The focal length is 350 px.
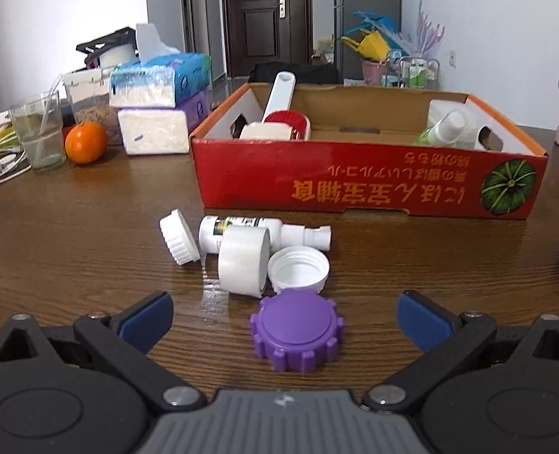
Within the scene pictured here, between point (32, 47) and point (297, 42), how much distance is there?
125.72 inches

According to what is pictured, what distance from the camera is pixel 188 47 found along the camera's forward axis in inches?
124.69

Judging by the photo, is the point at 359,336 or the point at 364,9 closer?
the point at 359,336

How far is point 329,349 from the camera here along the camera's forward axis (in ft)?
0.600

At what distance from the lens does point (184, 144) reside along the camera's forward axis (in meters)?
0.436

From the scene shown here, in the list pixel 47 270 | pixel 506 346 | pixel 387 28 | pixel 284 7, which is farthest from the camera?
pixel 284 7

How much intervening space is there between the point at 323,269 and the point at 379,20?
2.532m

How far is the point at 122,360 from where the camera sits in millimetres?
71

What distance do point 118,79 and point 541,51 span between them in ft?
3.897

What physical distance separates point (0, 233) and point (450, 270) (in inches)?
17.60

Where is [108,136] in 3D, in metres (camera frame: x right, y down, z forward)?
(-0.263, -0.135, 0.482)

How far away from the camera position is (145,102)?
409 millimetres

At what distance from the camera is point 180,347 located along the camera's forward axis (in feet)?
0.656

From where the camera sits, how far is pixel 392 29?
2.143m

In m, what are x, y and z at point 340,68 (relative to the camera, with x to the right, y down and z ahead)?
(0.532, -1.371, 2.818)

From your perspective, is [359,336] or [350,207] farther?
[350,207]

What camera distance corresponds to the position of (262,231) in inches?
8.64

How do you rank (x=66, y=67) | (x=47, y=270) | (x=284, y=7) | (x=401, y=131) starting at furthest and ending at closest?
(x=284, y=7) → (x=66, y=67) → (x=401, y=131) → (x=47, y=270)

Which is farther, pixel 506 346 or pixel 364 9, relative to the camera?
pixel 364 9

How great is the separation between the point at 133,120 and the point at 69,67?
2.791 m

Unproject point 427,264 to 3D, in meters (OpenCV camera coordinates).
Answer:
(0.112, 0.030, 0.250)

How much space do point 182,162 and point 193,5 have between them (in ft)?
12.226

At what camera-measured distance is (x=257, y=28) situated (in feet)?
13.331
